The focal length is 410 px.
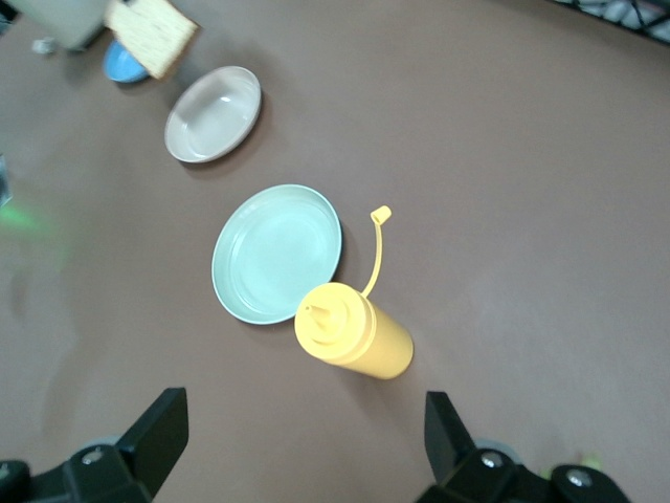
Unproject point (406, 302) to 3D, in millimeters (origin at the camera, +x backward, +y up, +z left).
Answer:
(-468, -57, -80)

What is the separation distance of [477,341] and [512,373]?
4.5 centimetres

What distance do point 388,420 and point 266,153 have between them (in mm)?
437

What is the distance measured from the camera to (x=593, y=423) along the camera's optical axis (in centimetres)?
35.9

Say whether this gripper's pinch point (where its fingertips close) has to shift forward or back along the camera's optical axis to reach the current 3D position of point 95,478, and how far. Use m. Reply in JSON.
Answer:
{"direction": "back", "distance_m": 0.066}

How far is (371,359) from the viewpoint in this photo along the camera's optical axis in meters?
0.346

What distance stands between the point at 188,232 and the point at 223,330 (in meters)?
0.190

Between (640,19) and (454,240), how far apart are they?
1.127 feet

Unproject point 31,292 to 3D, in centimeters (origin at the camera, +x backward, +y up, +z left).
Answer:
(-76.2, -7.5, 58.0)

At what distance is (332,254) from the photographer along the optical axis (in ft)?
1.704

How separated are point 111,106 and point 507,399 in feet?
3.152

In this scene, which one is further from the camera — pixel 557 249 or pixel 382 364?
pixel 557 249

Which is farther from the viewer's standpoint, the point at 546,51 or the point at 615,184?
the point at 546,51

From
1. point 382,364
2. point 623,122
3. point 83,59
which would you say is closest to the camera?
point 382,364

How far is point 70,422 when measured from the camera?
0.605m

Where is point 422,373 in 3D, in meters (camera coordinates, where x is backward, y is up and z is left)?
(-0.432, -0.128, -0.091)

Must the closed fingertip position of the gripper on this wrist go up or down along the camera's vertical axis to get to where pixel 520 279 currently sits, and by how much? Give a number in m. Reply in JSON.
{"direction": "up", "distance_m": 0.032}

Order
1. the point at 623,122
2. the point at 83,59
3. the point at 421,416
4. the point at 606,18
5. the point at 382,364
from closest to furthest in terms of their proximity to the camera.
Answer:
the point at 382,364, the point at 421,416, the point at 623,122, the point at 606,18, the point at 83,59

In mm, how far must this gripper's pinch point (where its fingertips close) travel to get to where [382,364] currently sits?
227

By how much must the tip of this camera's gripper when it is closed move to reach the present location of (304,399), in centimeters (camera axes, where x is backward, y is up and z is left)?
(-31.1, -11.2, 2.8)

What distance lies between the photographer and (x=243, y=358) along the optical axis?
528mm

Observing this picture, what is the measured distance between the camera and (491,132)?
19.85 inches

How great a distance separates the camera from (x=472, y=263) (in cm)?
45.4

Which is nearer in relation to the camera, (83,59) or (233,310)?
(233,310)

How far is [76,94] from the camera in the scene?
3.222 feet

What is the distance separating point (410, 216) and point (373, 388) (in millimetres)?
210

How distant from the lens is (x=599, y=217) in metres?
0.419
